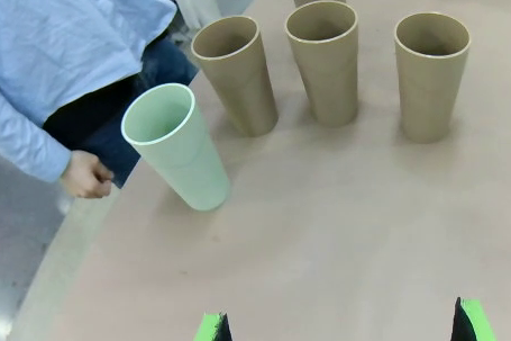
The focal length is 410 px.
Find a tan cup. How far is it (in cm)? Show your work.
Location: (246, 75)
Opposite edges: (213, 84), (266, 70)
Size in the image = √((266 - 213)² + (84 - 70)²) = 55 px
Physical size ≈ 7.0 cm
Distance from the camera = focal length × physical size / size in the image = 410 × 7.0 / 55 = 52.2 cm
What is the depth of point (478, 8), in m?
0.678
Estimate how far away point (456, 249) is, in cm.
45.1
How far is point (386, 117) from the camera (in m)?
0.571
